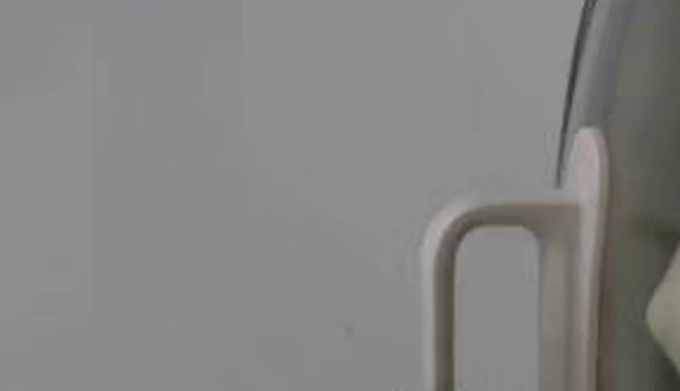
Euclidean distance the spot at pixel (273,176) to the cover located at (587,300): 31.8 cm
distance from camera to the cover located at (587,300): 22.8 cm
the spot at pixel (273,176) range from camera: 52.0 cm
